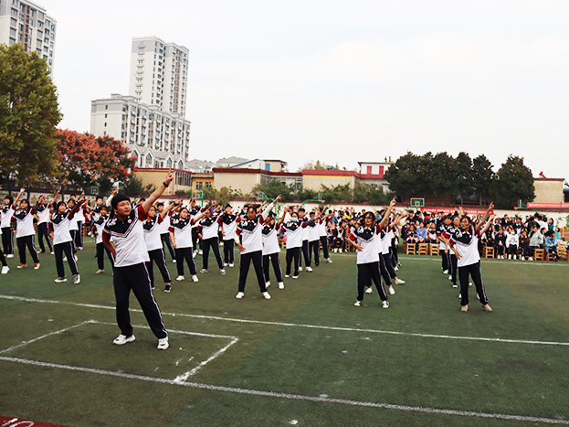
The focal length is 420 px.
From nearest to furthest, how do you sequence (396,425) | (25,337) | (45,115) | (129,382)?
(396,425) < (129,382) < (25,337) < (45,115)

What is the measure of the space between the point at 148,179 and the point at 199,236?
45778mm

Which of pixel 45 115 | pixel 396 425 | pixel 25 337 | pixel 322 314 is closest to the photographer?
pixel 396 425

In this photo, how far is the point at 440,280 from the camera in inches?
477

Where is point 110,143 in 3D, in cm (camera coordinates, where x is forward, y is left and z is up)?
(4815, 2000, 806)

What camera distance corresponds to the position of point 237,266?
14.2m

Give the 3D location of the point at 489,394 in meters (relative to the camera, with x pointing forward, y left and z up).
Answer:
(4.36, -2.14, -1.89)

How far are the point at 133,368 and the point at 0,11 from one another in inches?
3734

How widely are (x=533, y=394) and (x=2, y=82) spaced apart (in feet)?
112

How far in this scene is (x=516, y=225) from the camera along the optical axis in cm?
2087

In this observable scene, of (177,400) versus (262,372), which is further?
(262,372)

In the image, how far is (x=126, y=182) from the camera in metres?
51.1

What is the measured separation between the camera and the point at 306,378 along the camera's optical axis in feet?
15.3

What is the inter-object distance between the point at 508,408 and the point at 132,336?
15.3ft

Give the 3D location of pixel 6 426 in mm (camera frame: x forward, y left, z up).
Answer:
(3567, 2353, -1803)

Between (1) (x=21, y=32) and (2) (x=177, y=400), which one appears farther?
(1) (x=21, y=32)

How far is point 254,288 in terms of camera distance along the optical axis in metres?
10.1

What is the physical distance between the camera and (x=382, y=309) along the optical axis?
822 centimetres

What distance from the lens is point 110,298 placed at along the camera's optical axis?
8.57 m

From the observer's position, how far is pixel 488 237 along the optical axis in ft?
63.0

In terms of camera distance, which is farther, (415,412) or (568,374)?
(568,374)

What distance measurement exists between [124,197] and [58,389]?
91.5 inches

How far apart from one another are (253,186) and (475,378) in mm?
43343
